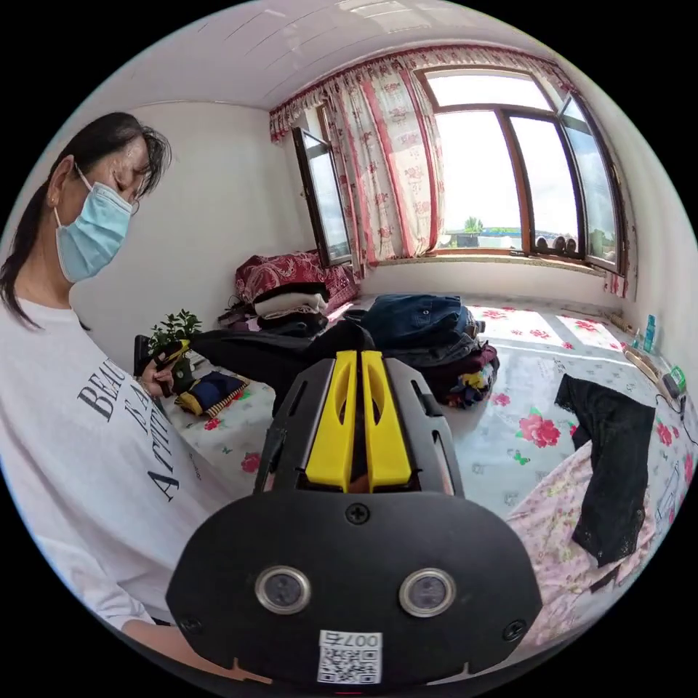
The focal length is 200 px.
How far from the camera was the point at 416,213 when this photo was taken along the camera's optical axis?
1540 mm

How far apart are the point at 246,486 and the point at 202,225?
1.876 meters

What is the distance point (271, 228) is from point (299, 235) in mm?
360

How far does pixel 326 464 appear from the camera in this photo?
0.061 m

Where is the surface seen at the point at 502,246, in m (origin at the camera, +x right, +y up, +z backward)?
(1.425, 1.017, -1.406)

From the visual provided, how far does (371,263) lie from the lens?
188.1 centimetres

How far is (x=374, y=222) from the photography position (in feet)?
5.659

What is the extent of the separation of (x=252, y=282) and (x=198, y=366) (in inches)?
30.98

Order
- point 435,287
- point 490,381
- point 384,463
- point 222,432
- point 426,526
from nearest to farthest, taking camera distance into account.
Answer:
point 426,526 < point 384,463 < point 490,381 < point 222,432 < point 435,287

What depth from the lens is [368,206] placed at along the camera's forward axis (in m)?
1.641

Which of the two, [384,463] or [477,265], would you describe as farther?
[477,265]

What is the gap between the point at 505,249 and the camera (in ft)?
4.524

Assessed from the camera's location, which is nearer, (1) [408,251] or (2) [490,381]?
(2) [490,381]

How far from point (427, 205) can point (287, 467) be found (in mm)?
2084

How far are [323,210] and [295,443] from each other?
2.120m

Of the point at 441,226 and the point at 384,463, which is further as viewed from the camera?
the point at 441,226

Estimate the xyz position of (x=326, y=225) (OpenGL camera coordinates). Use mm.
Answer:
(-206, 1231, -1698)

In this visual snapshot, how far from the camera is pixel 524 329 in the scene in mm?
975

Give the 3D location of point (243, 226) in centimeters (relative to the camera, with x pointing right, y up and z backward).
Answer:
(-97.3, 120.0, -152.2)

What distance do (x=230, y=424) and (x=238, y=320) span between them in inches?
38.69

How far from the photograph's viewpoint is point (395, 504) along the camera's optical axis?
0.150 ft

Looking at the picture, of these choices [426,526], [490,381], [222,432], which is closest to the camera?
[426,526]

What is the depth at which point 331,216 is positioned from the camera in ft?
5.642
